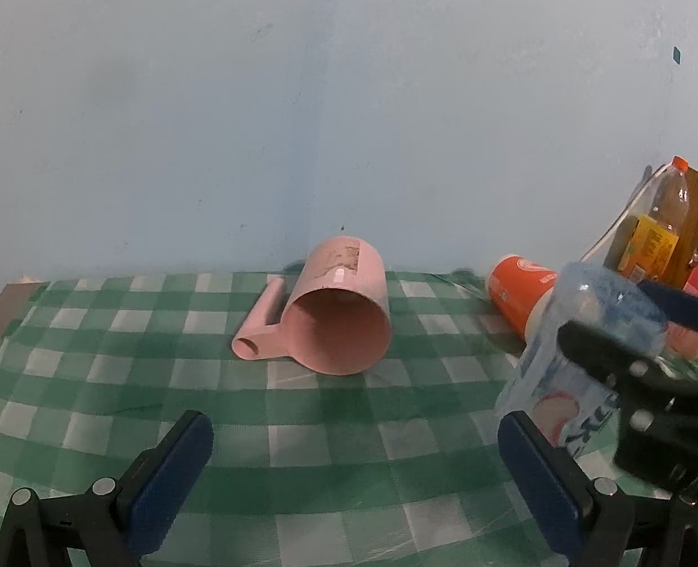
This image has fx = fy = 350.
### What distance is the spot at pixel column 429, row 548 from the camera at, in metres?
0.140 metres

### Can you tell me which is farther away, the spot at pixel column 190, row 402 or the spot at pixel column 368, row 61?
the spot at pixel column 368, row 61

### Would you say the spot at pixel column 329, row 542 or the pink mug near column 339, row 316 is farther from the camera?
the pink mug near column 339, row 316

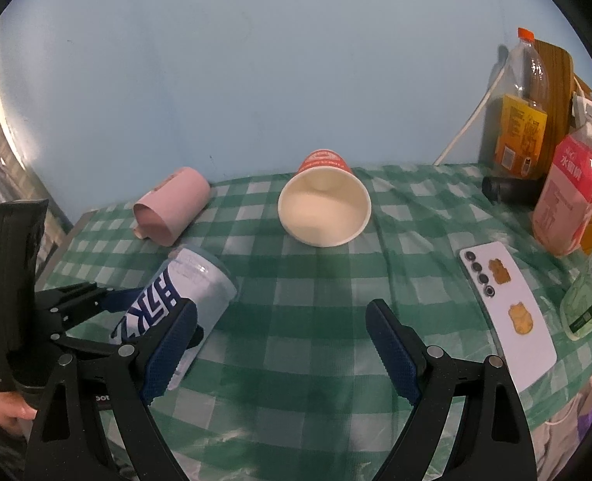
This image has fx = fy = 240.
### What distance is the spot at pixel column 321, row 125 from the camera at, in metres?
0.322 metres

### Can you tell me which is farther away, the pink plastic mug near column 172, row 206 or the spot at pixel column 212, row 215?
the spot at pixel column 212, row 215

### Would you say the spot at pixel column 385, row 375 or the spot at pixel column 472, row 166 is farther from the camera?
the spot at pixel column 472, row 166

